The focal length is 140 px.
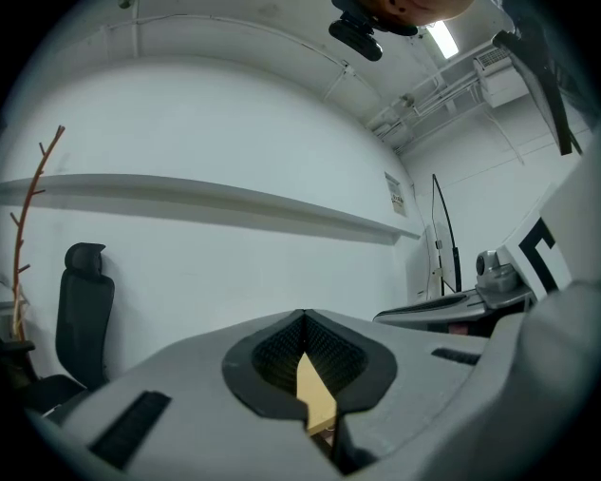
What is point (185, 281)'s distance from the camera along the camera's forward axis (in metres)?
0.606

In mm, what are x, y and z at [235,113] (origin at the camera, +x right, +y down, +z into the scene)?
(-452, -883, 752)

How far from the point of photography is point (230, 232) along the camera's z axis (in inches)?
30.37

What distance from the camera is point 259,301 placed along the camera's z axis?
0.764 metres

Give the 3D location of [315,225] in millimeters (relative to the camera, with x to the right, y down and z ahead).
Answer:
(115, -111, 1071)

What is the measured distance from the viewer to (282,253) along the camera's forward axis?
0.898m

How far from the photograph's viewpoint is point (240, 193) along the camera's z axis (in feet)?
2.412

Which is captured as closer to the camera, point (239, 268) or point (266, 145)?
point (239, 268)

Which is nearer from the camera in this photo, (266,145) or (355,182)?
(266,145)

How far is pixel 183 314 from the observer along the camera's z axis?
563 millimetres

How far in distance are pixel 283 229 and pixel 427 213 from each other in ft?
7.694

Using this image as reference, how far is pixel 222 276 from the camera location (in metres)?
0.704

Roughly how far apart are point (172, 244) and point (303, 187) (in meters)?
0.825

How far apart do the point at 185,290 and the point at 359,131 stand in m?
2.425

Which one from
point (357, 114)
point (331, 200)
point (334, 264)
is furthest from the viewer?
point (357, 114)

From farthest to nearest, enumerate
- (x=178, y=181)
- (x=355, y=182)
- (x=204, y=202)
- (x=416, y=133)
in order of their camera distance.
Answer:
(x=416, y=133) > (x=355, y=182) > (x=204, y=202) > (x=178, y=181)

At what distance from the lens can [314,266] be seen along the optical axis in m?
0.991

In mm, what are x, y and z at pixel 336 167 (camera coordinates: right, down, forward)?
(301, -609, 1103)

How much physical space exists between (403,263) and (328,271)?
1.093m

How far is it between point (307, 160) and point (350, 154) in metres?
0.635

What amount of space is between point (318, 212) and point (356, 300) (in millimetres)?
799

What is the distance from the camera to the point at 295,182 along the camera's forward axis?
86.2 centimetres

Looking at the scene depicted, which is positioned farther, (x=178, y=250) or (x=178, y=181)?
(x=178, y=250)
